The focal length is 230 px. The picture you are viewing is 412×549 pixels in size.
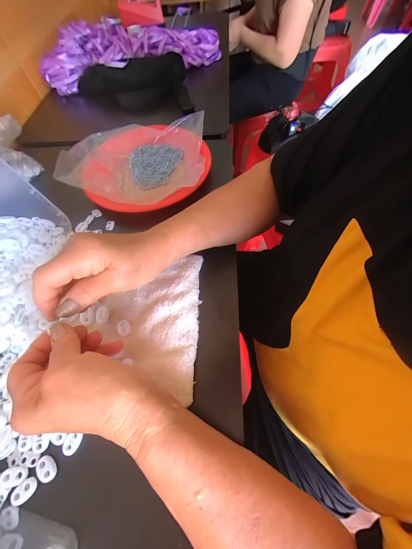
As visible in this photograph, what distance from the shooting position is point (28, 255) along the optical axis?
318 mm

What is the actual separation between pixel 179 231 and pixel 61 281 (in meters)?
0.123

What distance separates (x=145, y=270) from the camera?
223mm

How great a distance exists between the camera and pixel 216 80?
27.33 inches

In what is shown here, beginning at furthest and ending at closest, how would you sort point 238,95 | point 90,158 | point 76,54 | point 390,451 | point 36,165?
point 238,95 → point 76,54 → point 36,165 → point 90,158 → point 390,451

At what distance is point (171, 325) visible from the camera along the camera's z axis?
0.264m

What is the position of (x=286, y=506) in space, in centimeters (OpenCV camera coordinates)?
(5.9, 17.2, 16.7)

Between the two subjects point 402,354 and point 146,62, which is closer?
point 402,354

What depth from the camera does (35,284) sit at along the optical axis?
0.188 m

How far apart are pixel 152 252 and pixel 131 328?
10.1cm

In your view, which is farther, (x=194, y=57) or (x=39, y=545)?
(x=194, y=57)

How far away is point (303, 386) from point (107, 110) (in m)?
0.730

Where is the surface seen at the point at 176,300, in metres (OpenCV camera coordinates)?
(-0.036, 0.031, 0.274)

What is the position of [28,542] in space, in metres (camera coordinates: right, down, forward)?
(-0.157, 0.236, 0.198)

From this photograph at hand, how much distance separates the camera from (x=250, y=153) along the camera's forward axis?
3.462 feet

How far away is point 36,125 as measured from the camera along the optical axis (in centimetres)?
56.8

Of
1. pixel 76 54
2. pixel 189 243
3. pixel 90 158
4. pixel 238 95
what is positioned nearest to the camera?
pixel 189 243

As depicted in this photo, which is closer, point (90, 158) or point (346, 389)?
point (346, 389)

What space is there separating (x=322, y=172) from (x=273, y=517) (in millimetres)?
308

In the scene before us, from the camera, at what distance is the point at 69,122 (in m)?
0.595

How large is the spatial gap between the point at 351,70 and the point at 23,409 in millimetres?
1752

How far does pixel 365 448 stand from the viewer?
0.517 ft

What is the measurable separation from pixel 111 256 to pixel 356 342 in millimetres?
215
